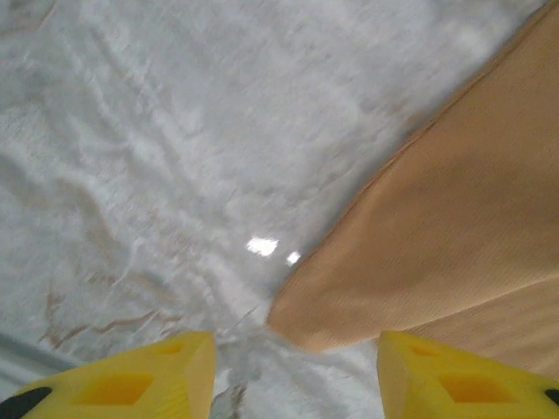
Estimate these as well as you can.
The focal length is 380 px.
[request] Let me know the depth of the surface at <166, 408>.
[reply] approx. 63mm
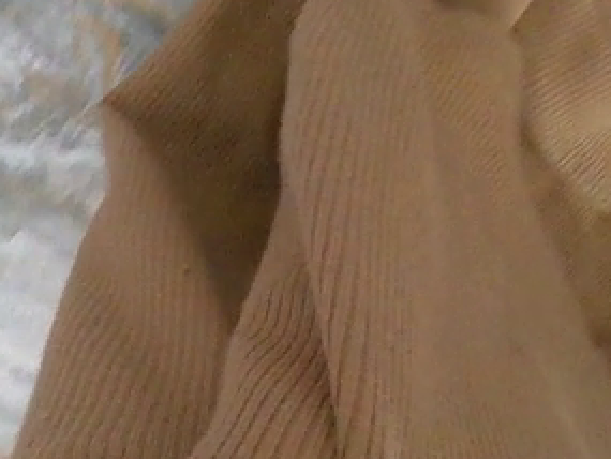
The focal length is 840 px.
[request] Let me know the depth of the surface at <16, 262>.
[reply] approx. 220mm
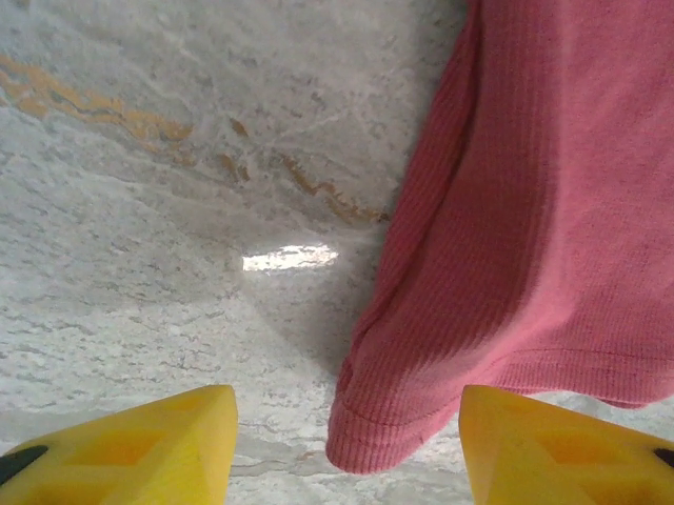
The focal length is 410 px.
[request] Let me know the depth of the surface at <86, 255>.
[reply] approx. 103mm
